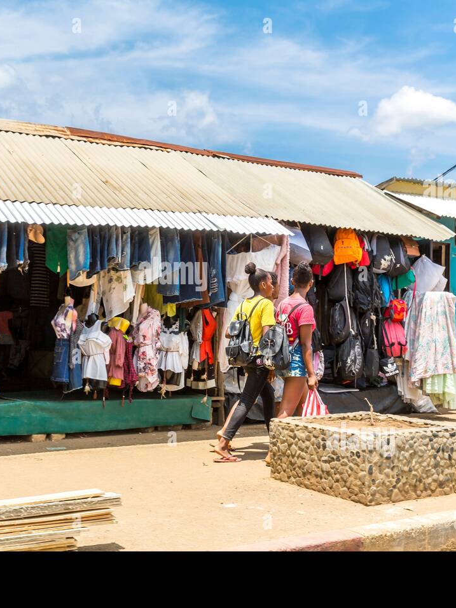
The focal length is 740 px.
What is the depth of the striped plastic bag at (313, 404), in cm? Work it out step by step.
Opposite edges: (314, 388), (314, 417)
Physical size ≈ 27.2 cm
Apparent size = 417 - 388 = 29 px
Distance from the camera = focal length * physical size / apparent size = 740 * 27.2 / 29 = 694.1 cm
